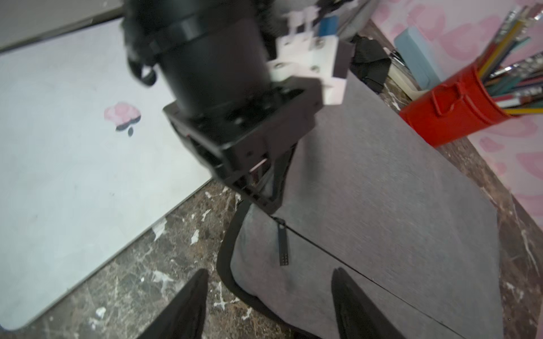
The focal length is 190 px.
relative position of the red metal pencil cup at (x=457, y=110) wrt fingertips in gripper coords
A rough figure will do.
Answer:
11 in right, then 1 in up, then 9 in forward
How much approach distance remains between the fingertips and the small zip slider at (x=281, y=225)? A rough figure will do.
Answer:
3 in
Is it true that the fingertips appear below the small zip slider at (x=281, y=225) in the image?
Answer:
yes
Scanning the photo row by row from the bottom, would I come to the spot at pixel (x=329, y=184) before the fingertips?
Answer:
no
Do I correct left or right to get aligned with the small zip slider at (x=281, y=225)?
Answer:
right
